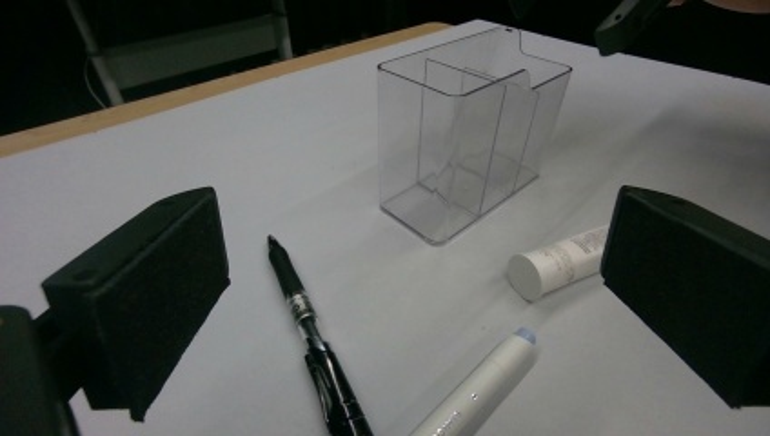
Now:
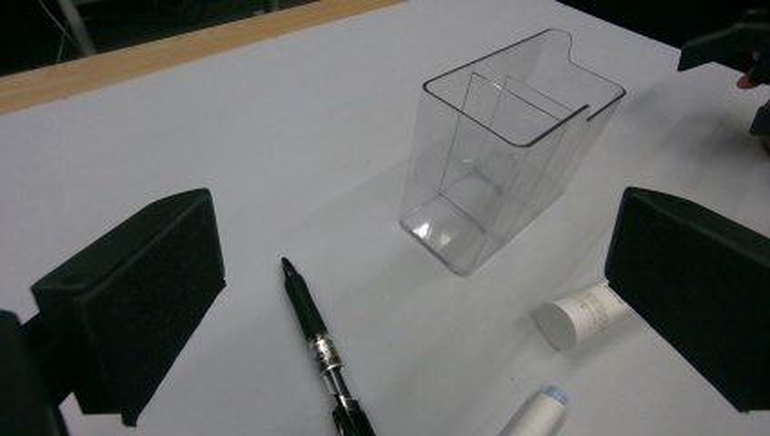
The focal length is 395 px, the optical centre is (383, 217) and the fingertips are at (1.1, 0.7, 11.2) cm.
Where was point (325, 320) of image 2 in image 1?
[303, 281]
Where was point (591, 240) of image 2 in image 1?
[564, 213]
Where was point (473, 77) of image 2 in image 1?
[428, 61]
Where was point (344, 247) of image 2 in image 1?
[327, 228]
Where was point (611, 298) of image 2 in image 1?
[577, 249]
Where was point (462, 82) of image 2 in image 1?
[418, 65]
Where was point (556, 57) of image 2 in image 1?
[509, 50]
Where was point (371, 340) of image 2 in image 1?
[347, 299]
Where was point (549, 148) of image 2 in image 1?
[490, 106]
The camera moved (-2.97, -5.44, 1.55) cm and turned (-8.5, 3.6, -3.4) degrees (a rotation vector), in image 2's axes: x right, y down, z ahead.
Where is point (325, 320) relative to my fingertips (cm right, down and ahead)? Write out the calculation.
In image 1: (303, 281)
Lens distortion: small
Corrected for the turn = (303, 281) rotated by (8.5, -3.6, 3.4) degrees = (276, 217)
Shift in y = 217 - 320 = -103 px
Pixels from centre = 217 - 217 = 0 px
Depth = (focal length · move down - pixels from centre · move ahead) / shift = (395 · (-5.44) - 0 · 1.55) / (-103) = (-2148.8 - 0) / (-103) = -2148.8 / (-103) = 20.9 cm
Right of the camera = (x - centre x) · depth / focal length = (325 - 383) · 20.9 / 395 = -3.1 cm
Down from the camera = (y - centre y) · depth / focal length = (320 - 217) · 20.9 / 395 = 5.4 cm
Offset = (right, down, depth) - fingertips = (-3.1, 5.4, 20.9) - (1.1, 0.7, 11.2) = (-4.2, 4.7, 9.7) cm
Between the fingers? no
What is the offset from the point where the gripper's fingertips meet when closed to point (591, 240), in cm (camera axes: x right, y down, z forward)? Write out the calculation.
In image 1: (564, 213)
Lens distortion: small
Corrected for the turn = (564, 213) rotated by (8.5, -3.6, 3.4) degrees = (538, 165)
Shift in y = 165 - 240 = -75 px
Pixels from centre = 165 - 217 = -52 px
Depth = (focal length · move down - pixels from centre · move ahead) / shift = (395 · (-5.44) - (-52) · 1.55) / (-75) = (-2148.8 - (-80.6)) / (-75) = -2068.2 / (-75) = 27.6 cm
Right of the camera ≈ 14.7 cm
Down from the camera ≈ 1.7 cm
Offset = (right, down, depth) - fingertips = (14.7, 1.7, 27.6) - (1.1, 0.7, 11.2) = (13.6, 1.0, 16.4) cm
Between the fingers? no
